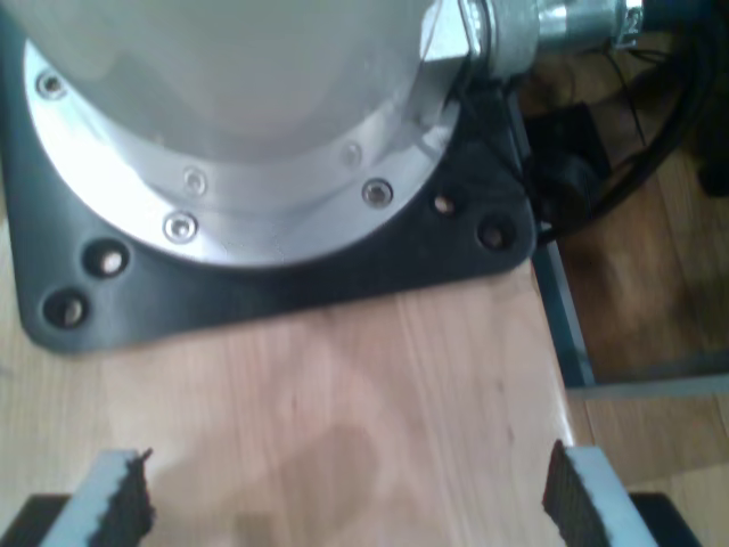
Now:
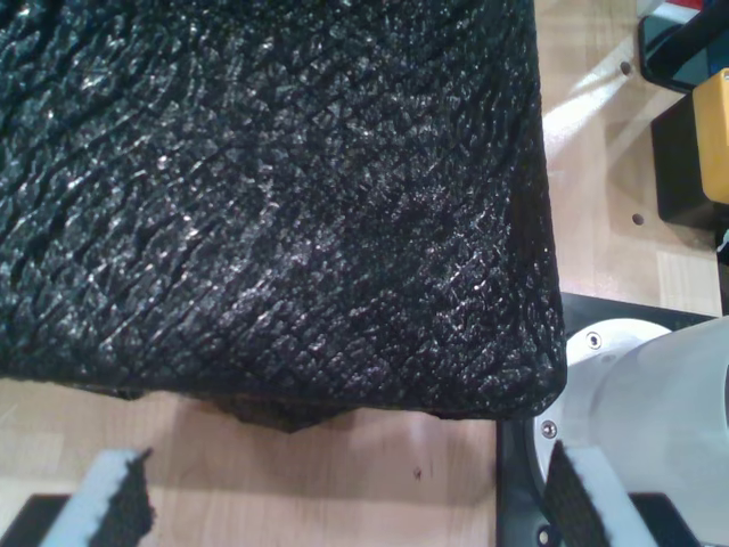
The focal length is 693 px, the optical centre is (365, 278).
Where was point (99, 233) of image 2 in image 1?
out of view
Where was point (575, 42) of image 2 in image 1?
out of view
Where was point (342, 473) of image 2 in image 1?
out of view
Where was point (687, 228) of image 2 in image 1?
out of view
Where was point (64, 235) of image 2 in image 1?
out of view
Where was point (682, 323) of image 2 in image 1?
out of view
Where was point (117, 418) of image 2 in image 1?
out of view
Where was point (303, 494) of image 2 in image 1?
out of view
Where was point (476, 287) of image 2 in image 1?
out of view
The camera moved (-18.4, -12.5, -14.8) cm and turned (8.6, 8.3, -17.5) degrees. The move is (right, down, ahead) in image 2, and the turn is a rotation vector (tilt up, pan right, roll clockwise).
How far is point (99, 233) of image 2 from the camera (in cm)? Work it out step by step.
In image 1: out of view, so can't triangulate
Depth: about 20.9 cm
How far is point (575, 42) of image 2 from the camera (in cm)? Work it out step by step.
In image 1: out of view, so can't triangulate
Depth: about 42.0 cm
